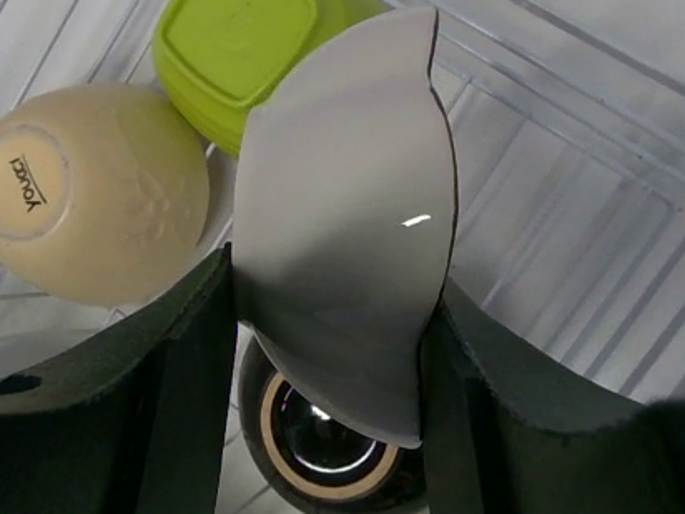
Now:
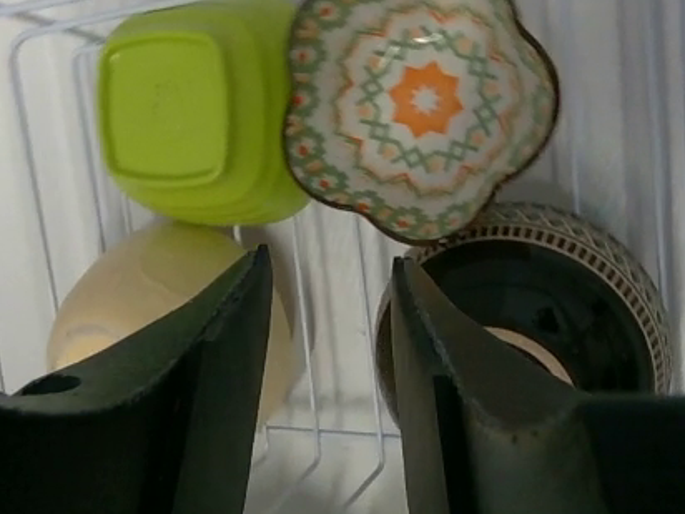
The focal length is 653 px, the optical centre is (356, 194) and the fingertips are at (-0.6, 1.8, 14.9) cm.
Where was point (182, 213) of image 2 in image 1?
[182, 104]
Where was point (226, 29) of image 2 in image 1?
[331, 7]
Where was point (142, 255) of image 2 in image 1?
[122, 104]
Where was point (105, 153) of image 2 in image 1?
[164, 17]
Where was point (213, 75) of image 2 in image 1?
[296, 33]
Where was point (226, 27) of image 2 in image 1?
[331, 6]
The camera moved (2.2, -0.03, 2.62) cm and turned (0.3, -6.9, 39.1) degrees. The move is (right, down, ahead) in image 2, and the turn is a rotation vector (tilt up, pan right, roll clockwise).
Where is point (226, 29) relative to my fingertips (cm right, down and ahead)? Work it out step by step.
Same point in image 1: (331, 7)
Lens distortion: small
Without the rotation = (331, 7) rotated by (-0.3, 6.9, -39.1) degrees = (293, 43)
Parallax in x = 293 - 226 = 67 px
Pixels from centre = 293 - 356 = -63 px
Depth = (focal length * move right - pixels from centre * move ahead) / parallax = (653 * 2.2 - (-63) * 2.62) / 67 = (1436.6 - (-165.06)) / 67 = 1601.66 / 67 = 23.9 cm
Right of the camera = (x - centre x) * depth / focal length = (226 - 356) * 23.9 / 653 = -4.8 cm
Down from the camera = (y - centre y) * depth / focal length = (29 - 194) * 23.9 / 653 = -6.0 cm
From the fingertips = (right, down, depth) - fingertips = (-4.8, -6.0, 23.9) - (-0.6, 1.8, 14.9) = (-4.2, -7.8, 9.0) cm
Is that point where the fingertips would close? no
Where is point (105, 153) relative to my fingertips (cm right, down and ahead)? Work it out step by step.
Same point in image 1: (164, 17)
Lens distortion: small
Without the rotation = (164, 17) rotated by (-0.3, 6.9, -39.1) degrees = (177, 156)
Parallax in x = 177 - 105 = 72 px
Pixels from centre = 177 - 356 = -179 px
Depth = (focal length * move right - pixels from centre * move ahead) / parallax = (653 * 2.2 - (-179) * 2.62) / 72 = (1436.6 - (-468.98)) / 72 = 1905.58 / 72 = 26.5 cm
Right of the camera = (x - centre x) * depth / focal length = (105 - 356) * 26.5 / 653 = -10.2 cm
Down from the camera = (y - centre y) * depth / focal length = (153 - 194) * 26.5 / 653 = -1.7 cm
From the fingertips = (right, down, depth) - fingertips = (-10.2, -1.7, 26.5) - (-0.6, 1.8, 14.9) = (-9.6, -3.5, 11.6) cm
Is that point where the fingertips would close? no
